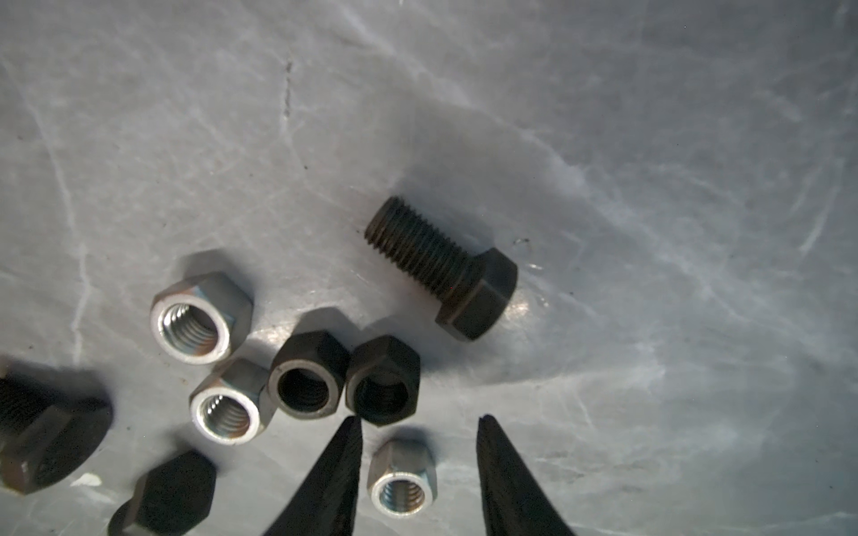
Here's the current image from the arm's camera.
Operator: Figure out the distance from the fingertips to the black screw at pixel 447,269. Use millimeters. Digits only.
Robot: 51
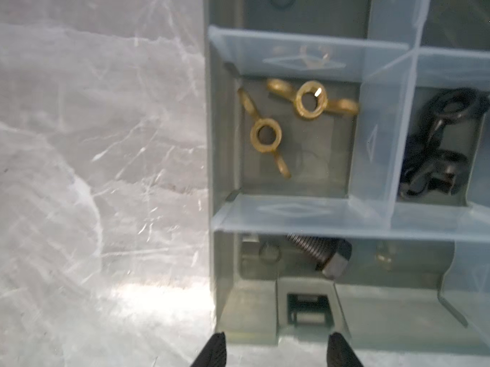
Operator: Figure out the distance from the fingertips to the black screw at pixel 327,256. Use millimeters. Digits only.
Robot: 62
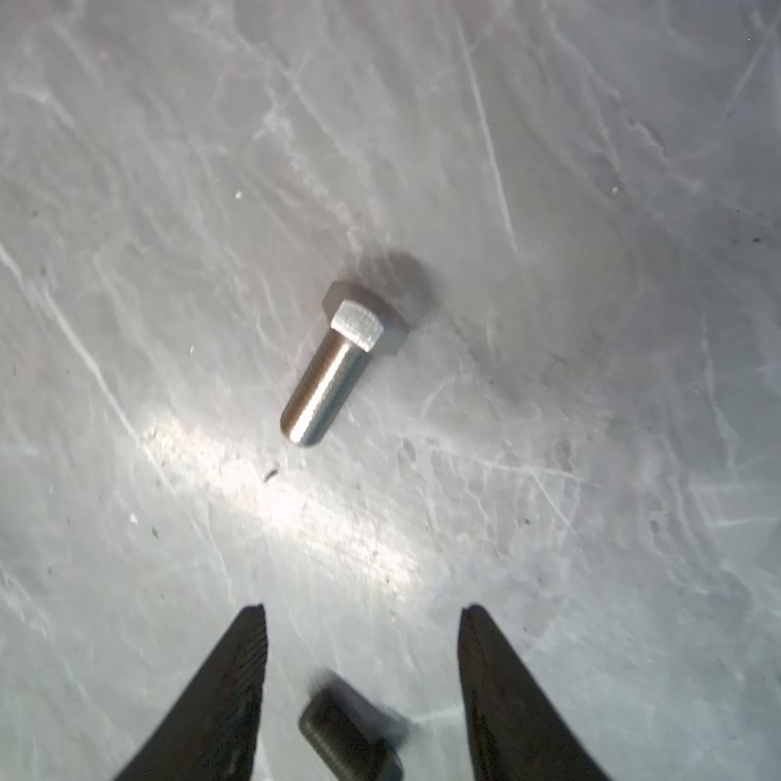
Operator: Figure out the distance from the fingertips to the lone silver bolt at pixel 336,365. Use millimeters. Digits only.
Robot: 67
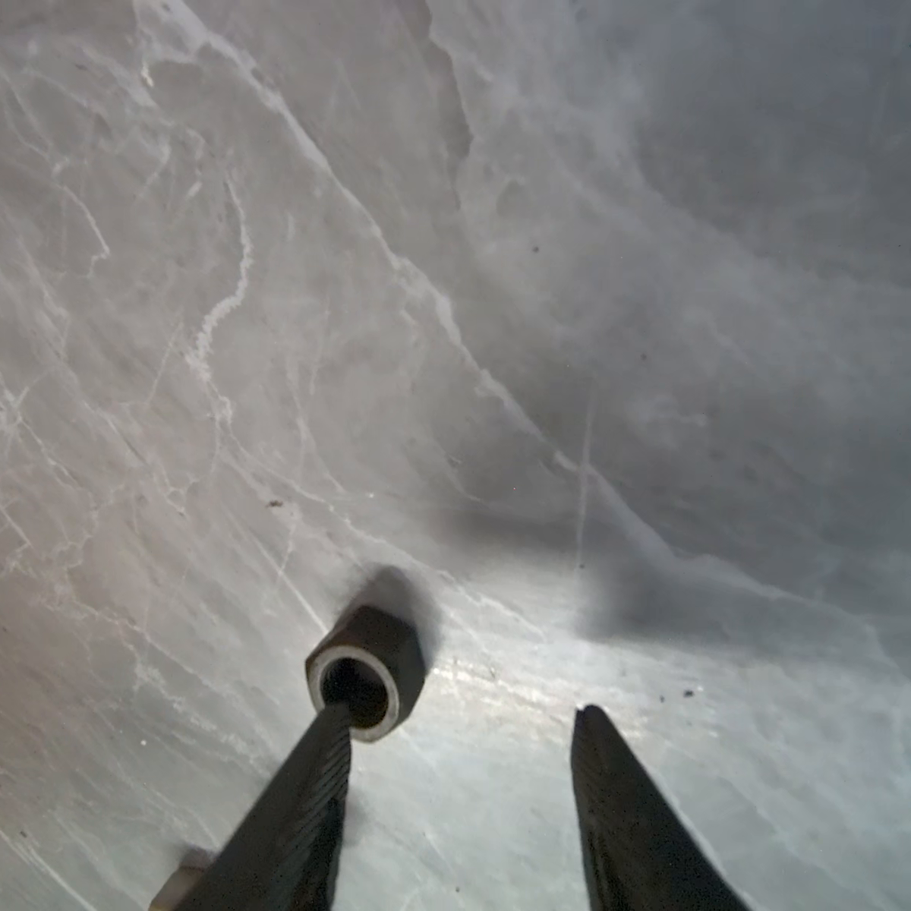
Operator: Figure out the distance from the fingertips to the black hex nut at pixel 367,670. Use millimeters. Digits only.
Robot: 33
